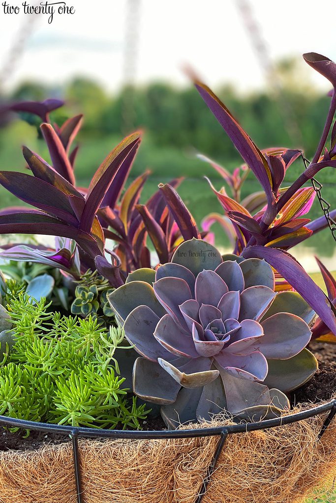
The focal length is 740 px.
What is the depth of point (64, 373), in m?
0.565
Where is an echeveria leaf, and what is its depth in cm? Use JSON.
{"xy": [191, 373], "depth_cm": 54.6}
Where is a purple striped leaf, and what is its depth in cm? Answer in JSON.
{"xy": [239, 140], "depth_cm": 55.8}
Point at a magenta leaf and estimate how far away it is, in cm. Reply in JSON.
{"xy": [106, 179], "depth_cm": 55.8}
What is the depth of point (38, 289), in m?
0.697
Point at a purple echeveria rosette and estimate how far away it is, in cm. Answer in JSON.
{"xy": [214, 335], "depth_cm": 53.7}
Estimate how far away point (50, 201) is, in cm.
57.2
